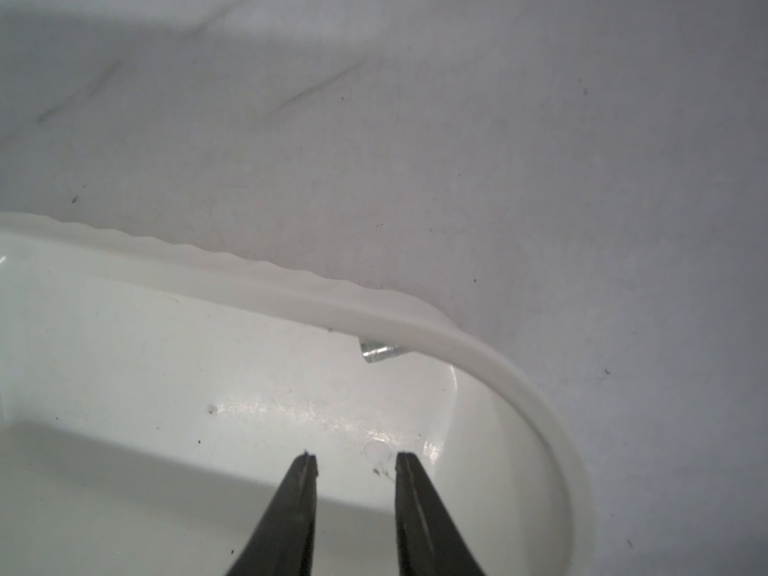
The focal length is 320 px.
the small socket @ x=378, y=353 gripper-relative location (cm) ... right 0.8; up 0.7; forward 4.4
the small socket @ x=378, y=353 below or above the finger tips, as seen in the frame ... above
